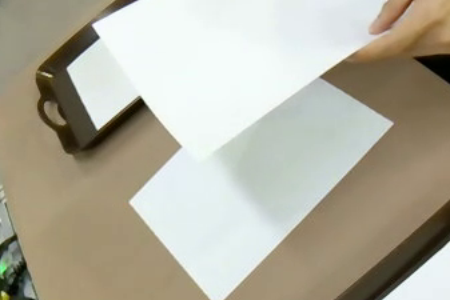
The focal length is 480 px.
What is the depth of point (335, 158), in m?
0.551
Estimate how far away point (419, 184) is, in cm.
49.9
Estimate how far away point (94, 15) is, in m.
0.871
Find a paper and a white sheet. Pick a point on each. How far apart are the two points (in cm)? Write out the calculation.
Paper: at (215, 50), depth ≈ 43.4 cm
White sheet: at (220, 210), depth ≈ 58.5 cm
Gap in the image plane ≈ 14.9 cm
Depth gap = 58.5 − 43.4 = 15.1 cm
Total distance = √(gap in the image plane² + depth gap²) = √(14.9² + 15.1²) = 21.2 cm
